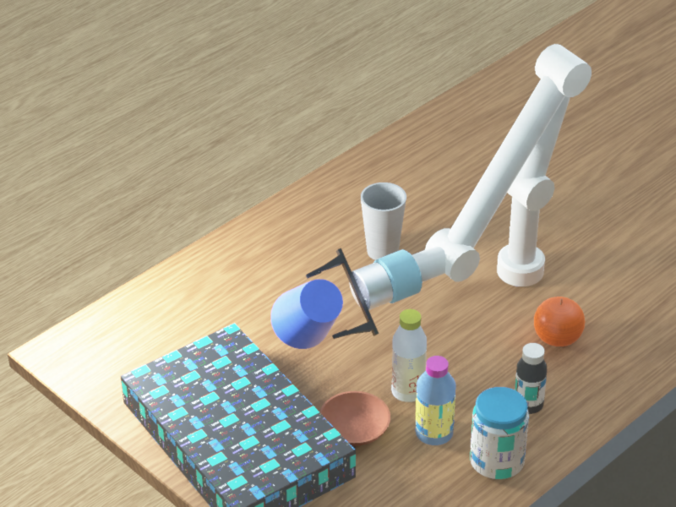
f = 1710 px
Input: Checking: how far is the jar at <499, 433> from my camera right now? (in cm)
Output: 228 centimetres
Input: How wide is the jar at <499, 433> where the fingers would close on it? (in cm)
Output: 7 centimetres
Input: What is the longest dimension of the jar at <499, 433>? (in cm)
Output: 13 centimetres
